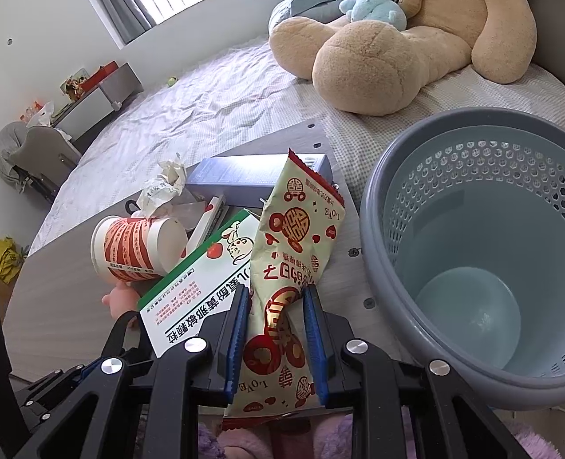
Query: How far off is the spot at <190, 45> from whoever took this picture? In cm, please. Round it. Tell me briefly.
Result: 137 cm or so.
Query: What's the difference between how far the spot at <264, 158> is and how far the spot at <208, 303> is from the camera? In cm, please. Round it. Tell me briefly.
Result: About 8 cm.
Query: Next, the distance between the spot at <192, 74> and the spot at <53, 177>. In cm, please. Round it. Tell me briefly.
Result: Somewhere around 108 cm.
Query: Measure how far the spot at <327, 228> and the spot at <208, 303> are from each other. In cm, please. Round it. Tell me briefly.
Result: Somewhere around 10 cm.
Query: distance camera the spot at <391, 325>
In cm, please. Round it. Tell me briefly.
Result: That's 14 cm.
